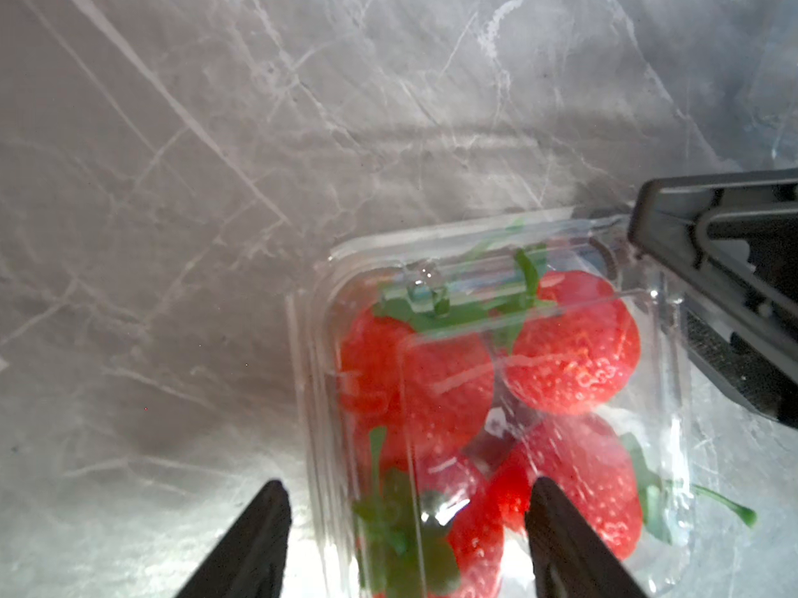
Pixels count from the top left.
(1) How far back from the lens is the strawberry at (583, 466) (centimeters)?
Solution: 10.4 cm.
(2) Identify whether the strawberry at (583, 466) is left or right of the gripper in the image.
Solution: Right.
